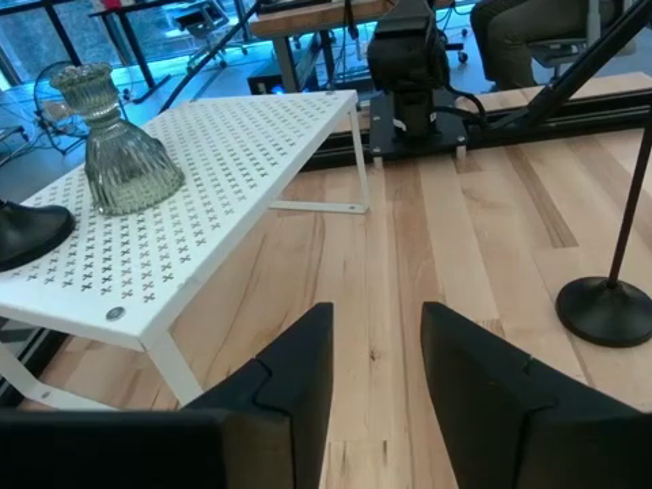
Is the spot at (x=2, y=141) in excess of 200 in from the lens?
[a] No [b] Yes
a
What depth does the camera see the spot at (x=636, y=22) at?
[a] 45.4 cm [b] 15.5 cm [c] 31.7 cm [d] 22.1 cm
a
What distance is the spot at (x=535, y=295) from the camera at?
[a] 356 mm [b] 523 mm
a
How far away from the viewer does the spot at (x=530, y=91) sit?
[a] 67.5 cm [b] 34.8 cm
a
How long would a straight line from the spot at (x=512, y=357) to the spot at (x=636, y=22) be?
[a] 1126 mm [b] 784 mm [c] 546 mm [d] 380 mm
c
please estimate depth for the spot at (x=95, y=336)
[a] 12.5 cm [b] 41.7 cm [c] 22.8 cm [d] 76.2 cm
c
